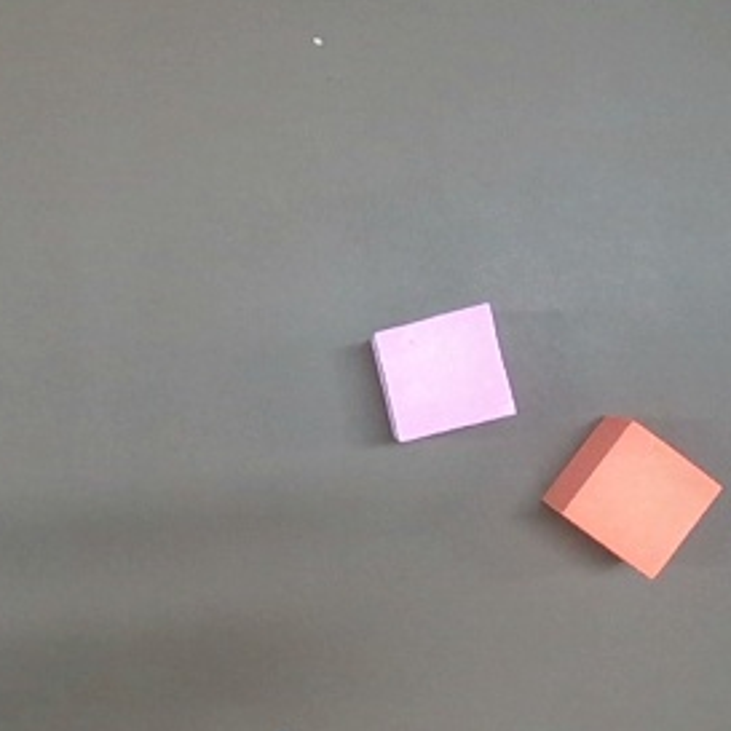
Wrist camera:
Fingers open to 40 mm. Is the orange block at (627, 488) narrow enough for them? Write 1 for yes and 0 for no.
0

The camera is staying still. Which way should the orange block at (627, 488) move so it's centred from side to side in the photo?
left

